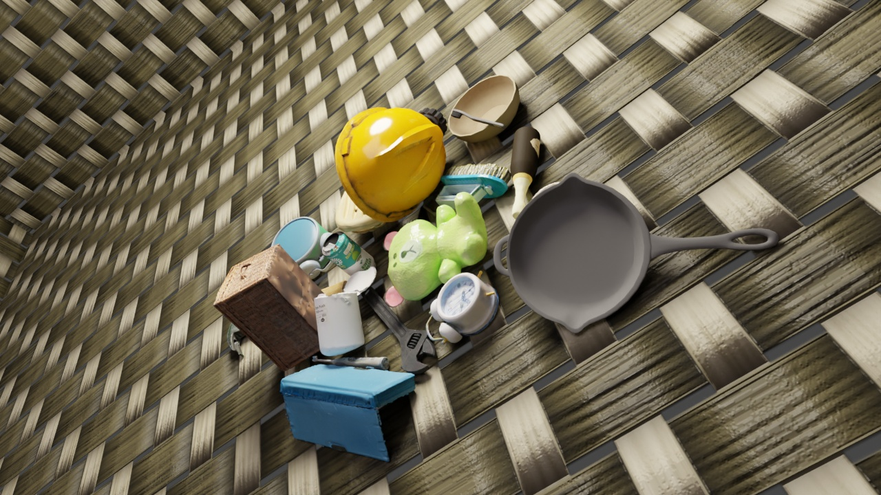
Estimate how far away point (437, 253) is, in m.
0.98
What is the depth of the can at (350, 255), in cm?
117.2
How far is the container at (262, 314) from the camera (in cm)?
112.7
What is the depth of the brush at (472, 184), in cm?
109.8
